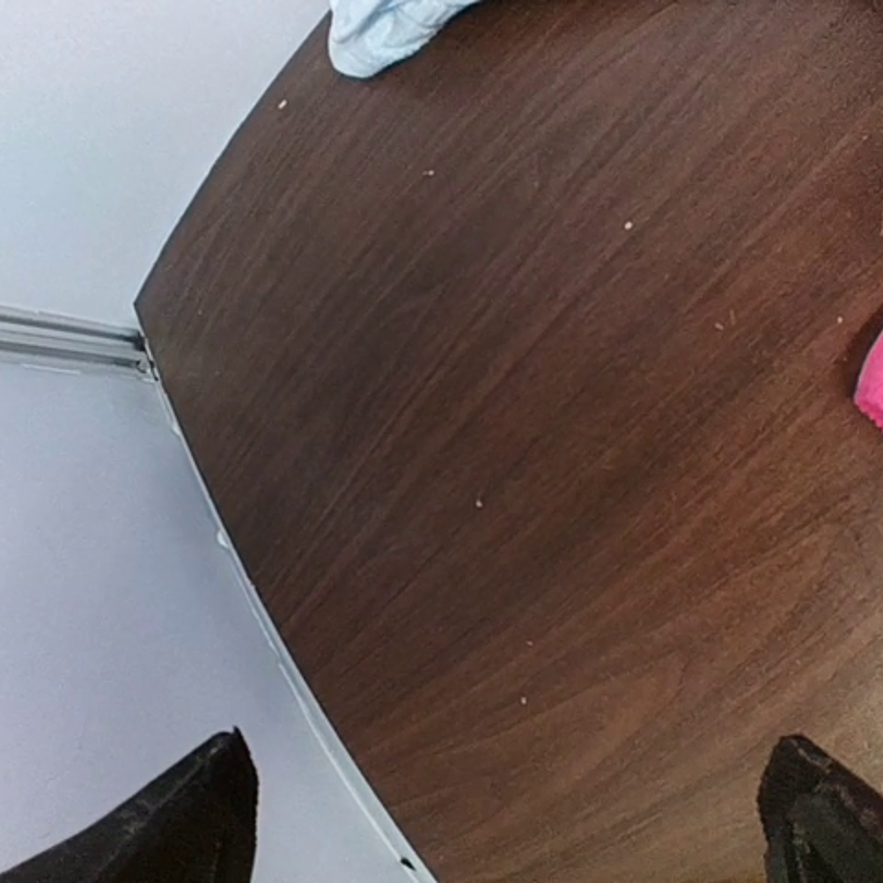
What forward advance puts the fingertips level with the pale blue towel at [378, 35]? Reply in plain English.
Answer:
The axial distance from the jaws to the pale blue towel at [378, 35] is 28.5 centimetres.
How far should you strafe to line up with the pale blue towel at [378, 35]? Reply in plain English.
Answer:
The off-center distance of the pale blue towel at [378, 35] from the gripper centerline is 7.1 centimetres to the left.
